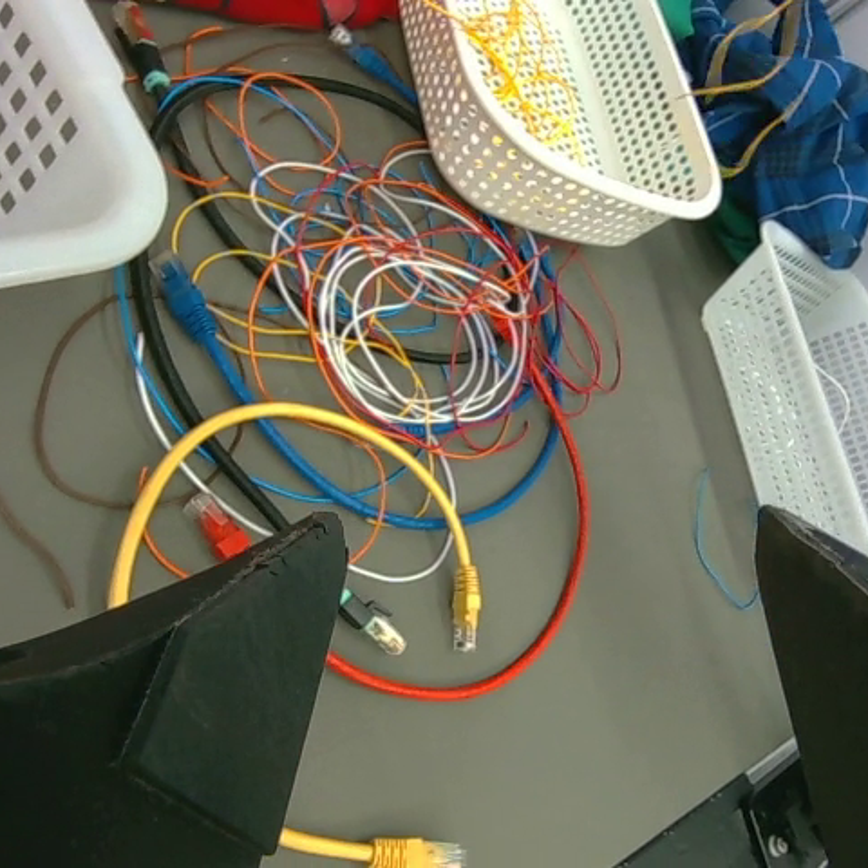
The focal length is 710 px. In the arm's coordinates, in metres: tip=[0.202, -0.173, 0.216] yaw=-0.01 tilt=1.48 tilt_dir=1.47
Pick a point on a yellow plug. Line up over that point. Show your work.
Yellow plug: at (467, 583)
Going straight down, the gripper lands at: (191, 685)
Offset right in the picture ≈ 0.119 m
Offset up in the picture ≈ 0.069 m
Picture right, in the arm's axes = (cos(yaw), sin(yaw)) = (cos(-0.01), sin(-0.01)) = (1.000, -0.010)
Picture up, in the arm's axes = (-sin(yaw), cos(yaw)) = (0.010, 1.000)
Move = offset right × picture right + offset up × picture up = 0.119 × (1.000, -0.010) + 0.069 × (0.010, 1.000) = (0.120, 0.068) m
New position = tip + move = (0.202, -0.173) + (0.120, 0.068) = (0.322, -0.105) m
Length of the move = √(0.120² + 0.068²) = 0.138 m
Lined up to begin with (within 0.02 m)? 0.138 ≥ 0.02, so no
